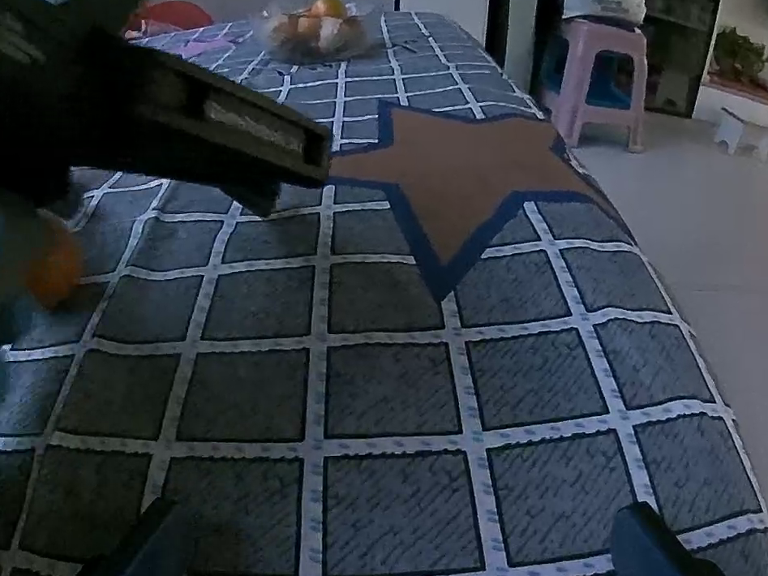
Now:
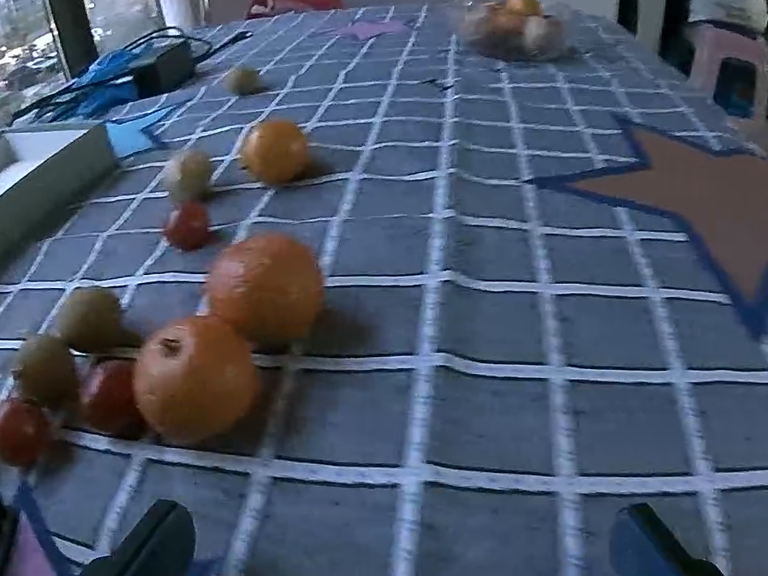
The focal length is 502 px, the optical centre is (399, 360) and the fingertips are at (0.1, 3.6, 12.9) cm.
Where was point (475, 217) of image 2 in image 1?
[178, 214]
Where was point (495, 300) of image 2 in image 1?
[163, 287]
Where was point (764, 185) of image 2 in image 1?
[526, 145]
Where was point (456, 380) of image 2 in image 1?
[105, 360]
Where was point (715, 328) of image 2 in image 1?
[385, 289]
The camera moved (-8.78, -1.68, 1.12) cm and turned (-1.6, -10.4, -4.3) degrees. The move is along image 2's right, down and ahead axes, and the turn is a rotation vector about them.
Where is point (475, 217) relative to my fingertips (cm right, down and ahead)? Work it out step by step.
Match in image 1: (178, 214)
Lens distortion: too large to triangulate
Estimated depth: about 20.7 cm
Right of the camera: about 3.3 cm
Down from the camera: about -6.2 cm
From the fingertips = (right, down, depth) - fingertips = (3.3, -6.2, 20.7) - (0.1, 3.6, 12.9) = (3.2, -9.8, 7.8) cm
Is that point where the fingertips would close? no
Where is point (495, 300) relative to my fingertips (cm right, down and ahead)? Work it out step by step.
Match in image 1: (163, 287)
Lens distortion: too large to triangulate
Estimated depth: about 17.4 cm
Right of the camera = (x - centre x) * depth / focal length = (495 - 399) * 17.4 / 502 = 3.3 cm
Down from the camera = (y - centre y) * depth / focal length = (300 - 360) * 17.4 / 502 = -2.1 cm
From the fingertips = (right, down, depth) - fingertips = (3.3, -2.1, 17.4) - (0.1, 3.6, 12.9) = (3.2, -5.7, 4.5) cm
Is that point where the fingertips would close? no
